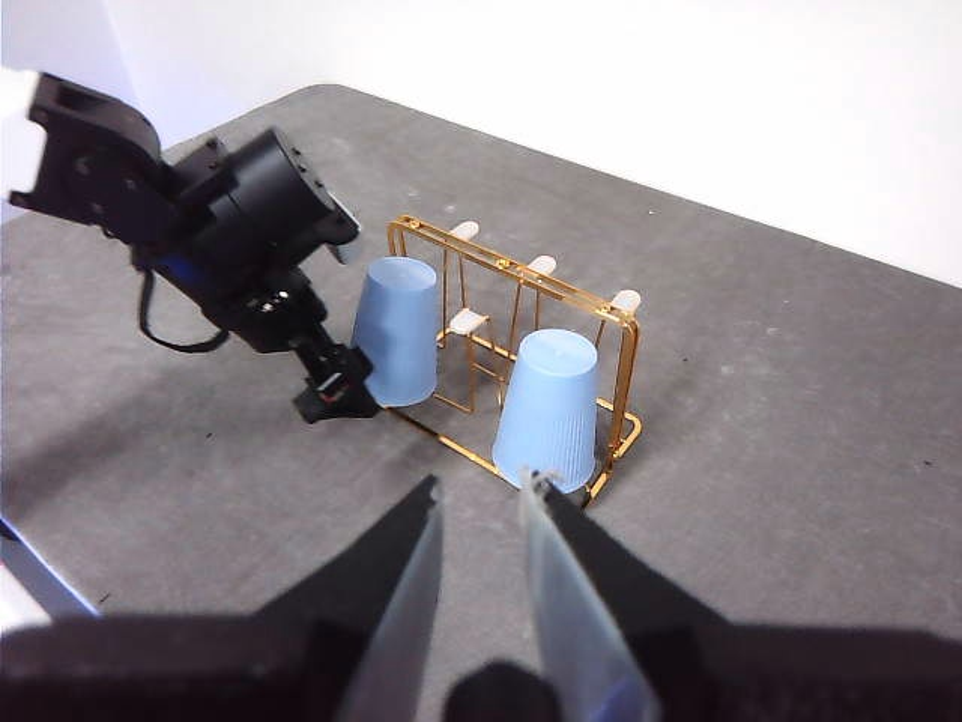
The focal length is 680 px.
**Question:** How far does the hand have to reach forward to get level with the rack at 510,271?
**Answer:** I'd say 387 mm.

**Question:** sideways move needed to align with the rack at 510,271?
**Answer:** Approximately 13 mm to the right.

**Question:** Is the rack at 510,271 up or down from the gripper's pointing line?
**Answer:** Shift down.

